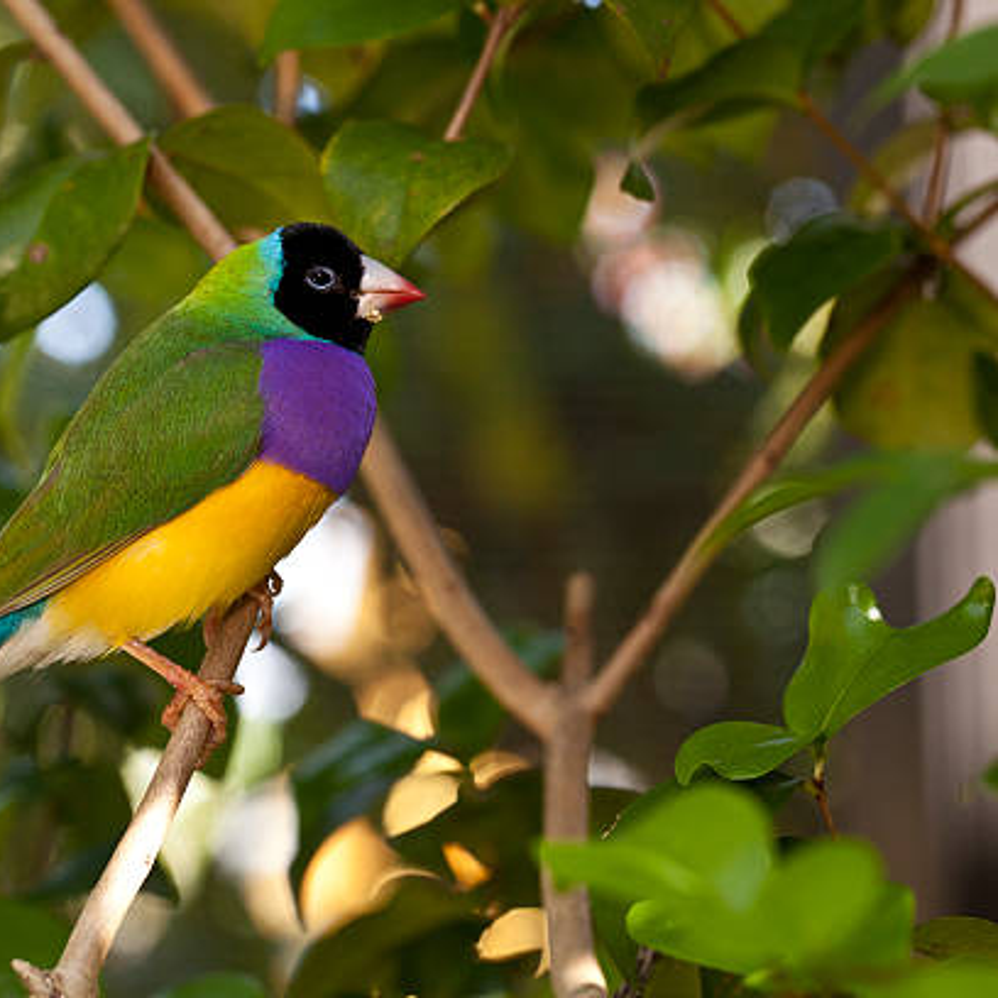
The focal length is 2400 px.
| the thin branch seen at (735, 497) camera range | 37.7 centimeters. |
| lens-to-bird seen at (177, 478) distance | 38.3 centimeters. |
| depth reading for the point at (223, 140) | 37.5 centimeters. |
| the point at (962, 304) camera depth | 39.0 centimeters. |
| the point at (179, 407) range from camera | 38.4 centimeters. |
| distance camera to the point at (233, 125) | 37.1 centimeters. |
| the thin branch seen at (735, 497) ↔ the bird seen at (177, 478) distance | 8.8 centimeters. |
